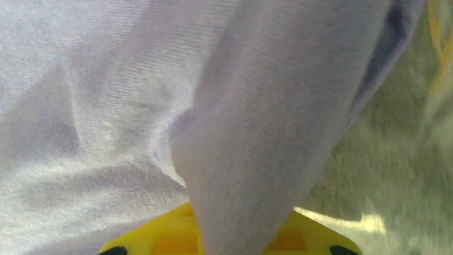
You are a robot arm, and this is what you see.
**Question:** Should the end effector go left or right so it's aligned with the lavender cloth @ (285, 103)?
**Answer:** right

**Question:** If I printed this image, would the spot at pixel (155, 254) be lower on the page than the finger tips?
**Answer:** yes

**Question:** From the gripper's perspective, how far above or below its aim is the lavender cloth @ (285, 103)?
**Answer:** 3.7 cm up

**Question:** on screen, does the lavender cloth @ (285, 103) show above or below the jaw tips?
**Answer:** above

